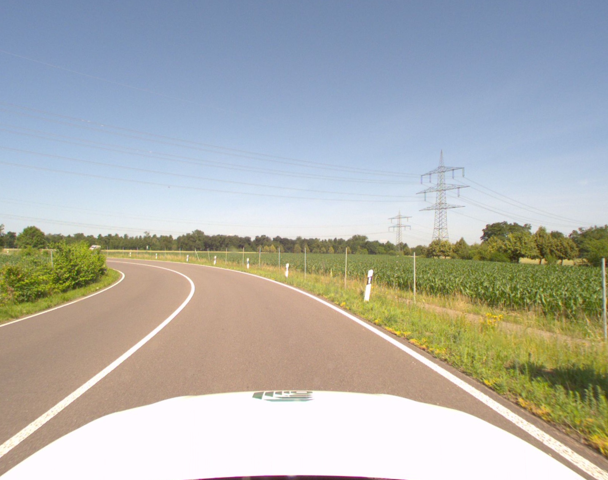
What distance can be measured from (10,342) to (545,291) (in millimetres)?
17425

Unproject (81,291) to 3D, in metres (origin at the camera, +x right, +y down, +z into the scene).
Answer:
(-10.36, 2.35, 16.26)

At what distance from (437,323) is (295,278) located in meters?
12.0

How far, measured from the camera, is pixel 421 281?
21865mm

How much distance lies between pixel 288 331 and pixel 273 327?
437mm

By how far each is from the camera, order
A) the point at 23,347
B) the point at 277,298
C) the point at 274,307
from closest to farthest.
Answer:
1. the point at 23,347
2. the point at 274,307
3. the point at 277,298

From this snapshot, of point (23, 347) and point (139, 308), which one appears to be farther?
point (139, 308)

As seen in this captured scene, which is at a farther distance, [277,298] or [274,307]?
[277,298]

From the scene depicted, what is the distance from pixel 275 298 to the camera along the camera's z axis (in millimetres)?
12107

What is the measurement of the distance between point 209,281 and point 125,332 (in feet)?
44.7

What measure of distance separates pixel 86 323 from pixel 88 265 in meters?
14.2

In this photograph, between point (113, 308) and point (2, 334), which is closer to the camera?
point (2, 334)

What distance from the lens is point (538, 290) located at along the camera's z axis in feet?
49.6

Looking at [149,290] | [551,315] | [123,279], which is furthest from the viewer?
[123,279]

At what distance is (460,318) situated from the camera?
8.18 metres

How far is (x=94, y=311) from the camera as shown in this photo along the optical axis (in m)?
10.5

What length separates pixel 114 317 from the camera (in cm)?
922

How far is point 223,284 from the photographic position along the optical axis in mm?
18338

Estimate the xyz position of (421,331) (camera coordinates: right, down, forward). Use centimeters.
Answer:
(206, 163, 674)

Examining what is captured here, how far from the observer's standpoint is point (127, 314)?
31.3 feet

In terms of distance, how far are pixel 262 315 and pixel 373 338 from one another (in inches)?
130

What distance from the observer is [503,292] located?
16.4 metres

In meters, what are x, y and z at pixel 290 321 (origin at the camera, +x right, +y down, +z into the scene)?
(-0.33, 1.80, 8.16)
